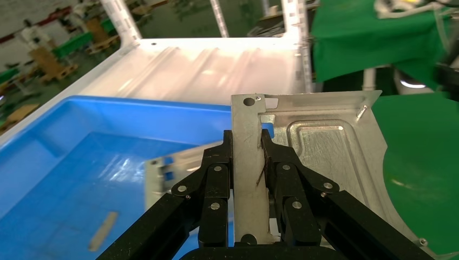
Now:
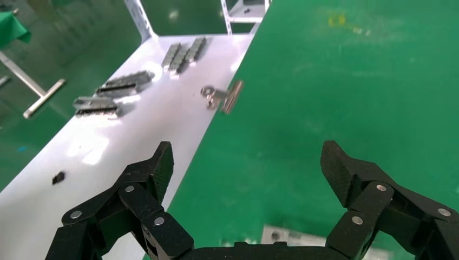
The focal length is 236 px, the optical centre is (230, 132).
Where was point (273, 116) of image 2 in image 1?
out of view
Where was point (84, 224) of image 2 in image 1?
on the gripper
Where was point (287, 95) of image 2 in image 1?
out of view
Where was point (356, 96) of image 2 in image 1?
out of view
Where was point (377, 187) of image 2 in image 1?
on the gripper
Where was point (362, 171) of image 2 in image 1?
on the gripper
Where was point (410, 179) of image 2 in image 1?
out of view
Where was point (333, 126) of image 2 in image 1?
out of view
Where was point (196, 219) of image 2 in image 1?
out of view
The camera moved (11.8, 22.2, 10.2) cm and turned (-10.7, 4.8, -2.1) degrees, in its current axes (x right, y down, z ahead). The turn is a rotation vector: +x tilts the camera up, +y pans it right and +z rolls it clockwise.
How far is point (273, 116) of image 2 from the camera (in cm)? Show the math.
Same point in image 1: out of view, so can't triangulate
Estimated depth ≈ 33.8 cm
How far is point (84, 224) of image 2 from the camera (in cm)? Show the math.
Same point in image 1: it moves with the camera, so can't triangulate
Estimated depth ≈ 8.8 cm
